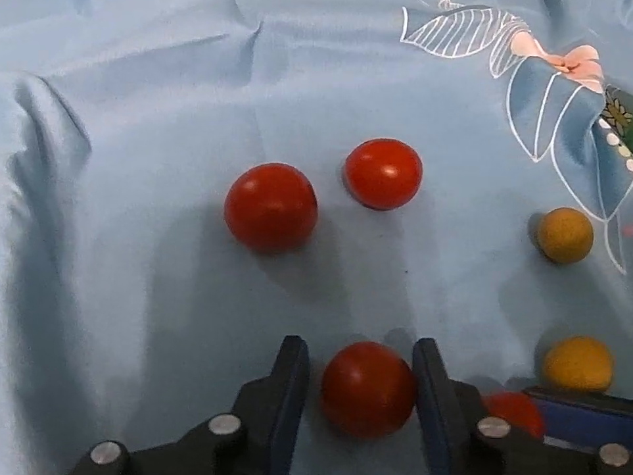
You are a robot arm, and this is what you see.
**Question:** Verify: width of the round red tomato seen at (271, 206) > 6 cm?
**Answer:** no

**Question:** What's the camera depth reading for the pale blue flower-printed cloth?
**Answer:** The pale blue flower-printed cloth is at a depth of 10.3 cm.

